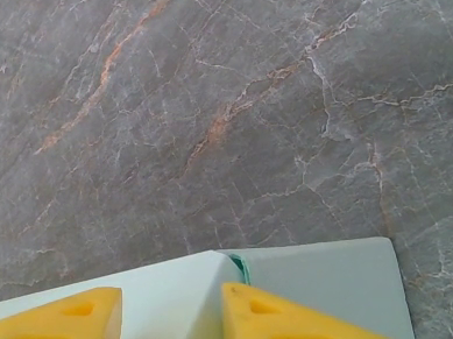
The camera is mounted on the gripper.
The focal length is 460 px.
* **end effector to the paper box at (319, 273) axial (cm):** 3.2
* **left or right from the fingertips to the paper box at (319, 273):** right
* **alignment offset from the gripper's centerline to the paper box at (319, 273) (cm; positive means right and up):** [4.2, -2.1]
